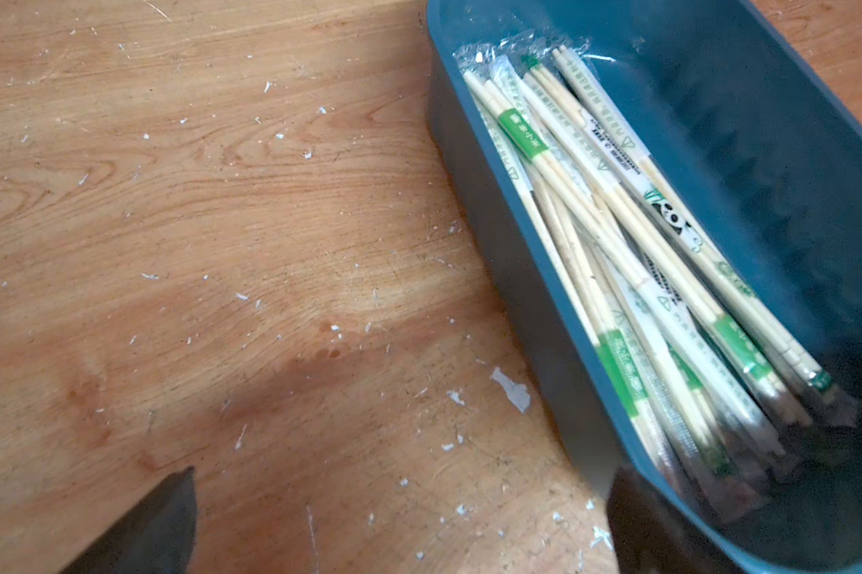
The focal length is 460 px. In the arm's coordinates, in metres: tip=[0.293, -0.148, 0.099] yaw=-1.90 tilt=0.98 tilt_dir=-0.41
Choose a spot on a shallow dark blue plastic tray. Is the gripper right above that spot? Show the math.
Shallow dark blue plastic tray: pixel (808, 207)
Spot straight below the gripper: (371, 498)
Error right in the image ≈ 0.198 m
Error up in the image ≈ 0.110 m
Image right, in the arm's axes = (cos(yaw), sin(yaw)) = (cos(-1.90), sin(-1.90)) = (-0.323, -0.946)
Image up, in the arm's axes = (-sin(yaw), cos(yaw)) = (0.946, -0.323)
Move = error right * image right + error up * image up = 0.198 * (-0.323, -0.946) + 0.110 * (0.946, -0.323) = (0.040, -0.223) m
Target = tip + move = (0.293, -0.148) + (0.040, -0.223) = (0.333, -0.371) m
Length of the move = sqrt(0.040^2 + (-0.223)^2) = 0.227 m
Lined up (within 0.02 m)? 0.227 >= 0.02, so no
